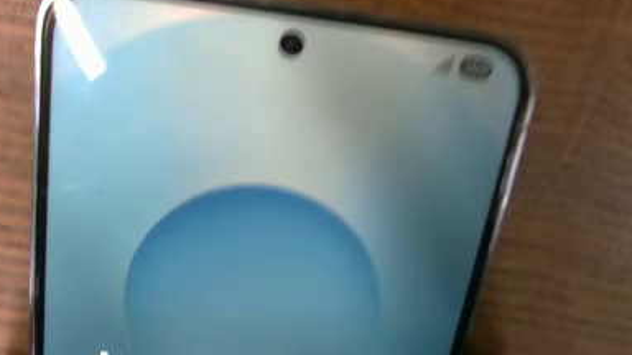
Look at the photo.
The z-distance from the camera to the surface at (170, 40) is 7.7 cm.
The range from the camera to the surface at (213, 165) is 8.0 cm.
The distance from the camera to the surface at (186, 114) is 7.9 cm.
